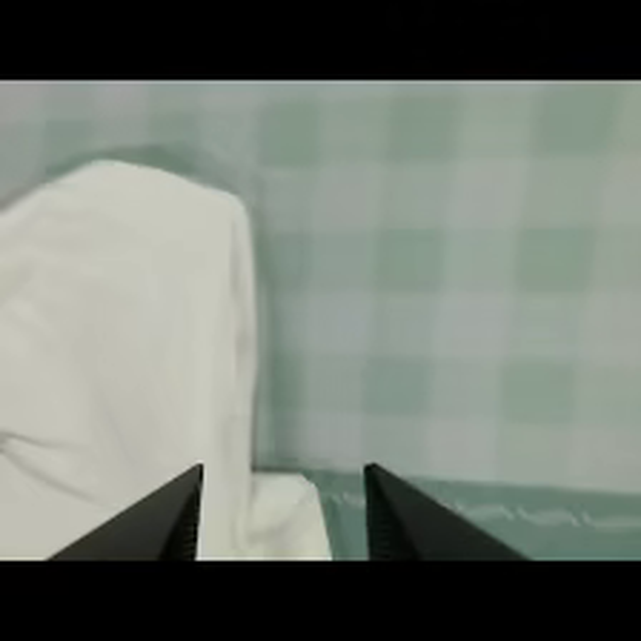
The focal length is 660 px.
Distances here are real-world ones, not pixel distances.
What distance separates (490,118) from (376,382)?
0.546 feet

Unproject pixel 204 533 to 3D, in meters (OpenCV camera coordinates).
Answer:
(-0.047, 0.113, 0.416)

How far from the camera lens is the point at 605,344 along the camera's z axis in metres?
0.370

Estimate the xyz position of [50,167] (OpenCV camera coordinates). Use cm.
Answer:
(-15.8, -13.1, 45.5)

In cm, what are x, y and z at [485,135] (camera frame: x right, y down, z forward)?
(11.7, -12.5, 37.2)

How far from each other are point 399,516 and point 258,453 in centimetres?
29.2

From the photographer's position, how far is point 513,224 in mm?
375

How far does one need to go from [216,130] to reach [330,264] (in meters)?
0.115

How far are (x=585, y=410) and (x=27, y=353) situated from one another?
35.7 cm

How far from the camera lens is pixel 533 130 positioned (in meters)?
0.364

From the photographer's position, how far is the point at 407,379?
0.406m

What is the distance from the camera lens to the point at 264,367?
434 millimetres

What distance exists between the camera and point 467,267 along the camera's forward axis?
386 millimetres

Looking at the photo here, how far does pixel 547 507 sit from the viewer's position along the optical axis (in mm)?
392

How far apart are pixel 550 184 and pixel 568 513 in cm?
19.0

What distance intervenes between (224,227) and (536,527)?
26.3cm

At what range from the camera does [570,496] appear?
1.263 feet

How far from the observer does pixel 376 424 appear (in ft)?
1.369
